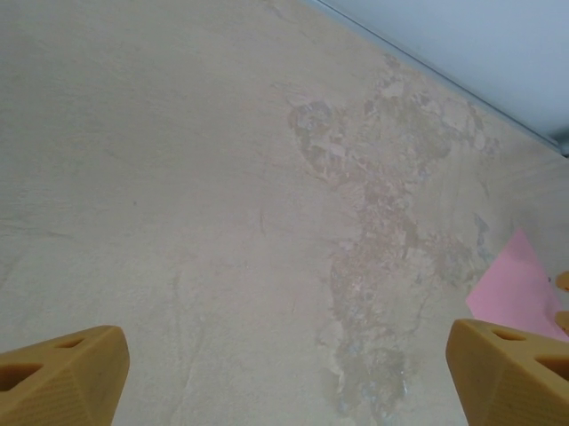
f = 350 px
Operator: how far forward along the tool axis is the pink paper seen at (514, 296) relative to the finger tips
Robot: 26.4cm.
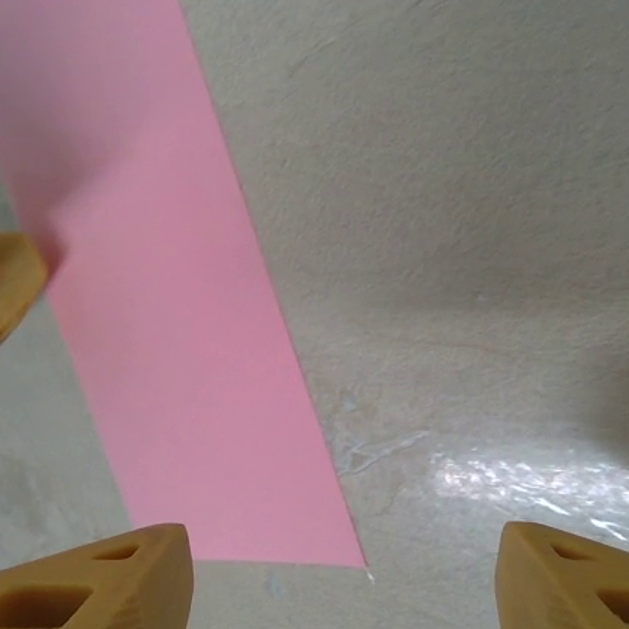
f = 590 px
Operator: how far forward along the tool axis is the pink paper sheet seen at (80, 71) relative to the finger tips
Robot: 10.8cm.
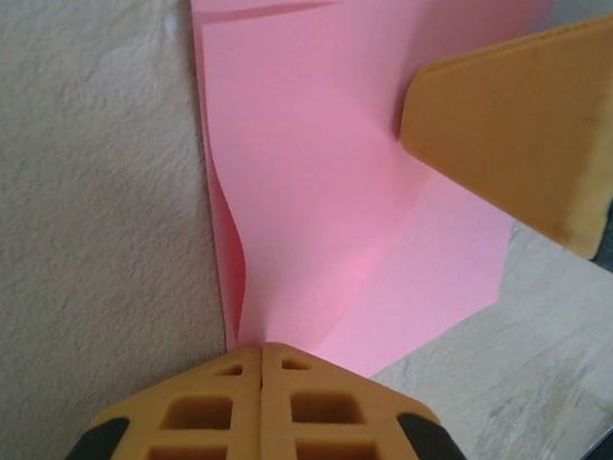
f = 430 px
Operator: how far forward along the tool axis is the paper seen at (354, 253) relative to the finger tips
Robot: 1.5cm.
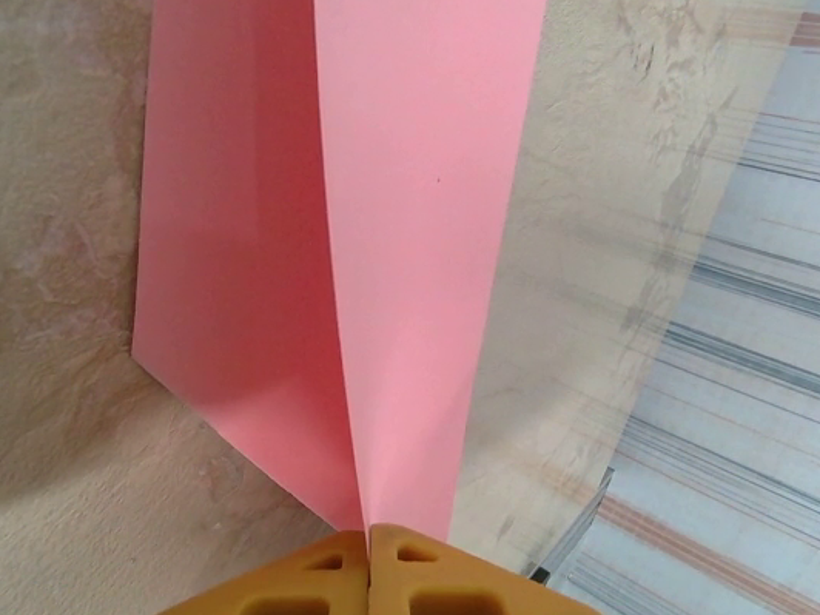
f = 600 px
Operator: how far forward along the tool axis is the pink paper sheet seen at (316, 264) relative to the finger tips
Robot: 0.7cm.
